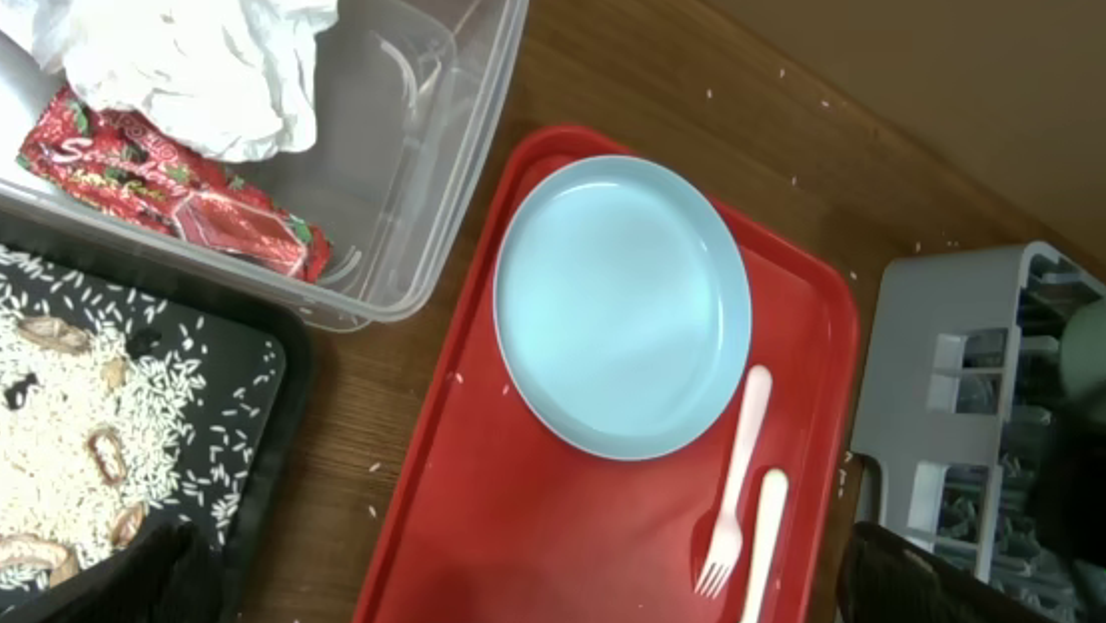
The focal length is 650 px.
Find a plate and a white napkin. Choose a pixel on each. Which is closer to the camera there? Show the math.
Plate: pixel (619, 276), depth ≈ 40.9 cm
White napkin: pixel (180, 42), depth ≈ 28.1 cm
Depths: 28.1 < 40.9
Closer: white napkin
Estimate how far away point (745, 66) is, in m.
0.477
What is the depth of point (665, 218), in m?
0.423
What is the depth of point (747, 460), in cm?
43.7
